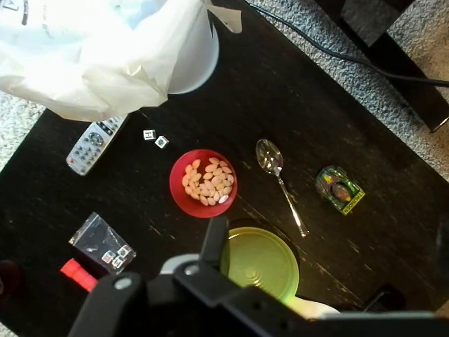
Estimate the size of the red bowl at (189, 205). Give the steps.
Actual size ≈ 12.6 cm
Opposite edges: (174, 166), (232, 201)
Size in pixels = √((232 − 174)² + (201 − 166)²) = 68 px
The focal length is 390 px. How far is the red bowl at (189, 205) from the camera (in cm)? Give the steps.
Distance = focal length × actual size / size in pixels = 390 × 12.6 / 68 = 72.3 cm
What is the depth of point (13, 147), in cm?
115.1
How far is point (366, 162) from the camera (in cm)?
69.0
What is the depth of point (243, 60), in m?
0.685
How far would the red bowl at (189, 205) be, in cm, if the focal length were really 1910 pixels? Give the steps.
Distance = focal length × actual size / size in pixels = 1910 × 12.6 / 68 = 353.9 cm
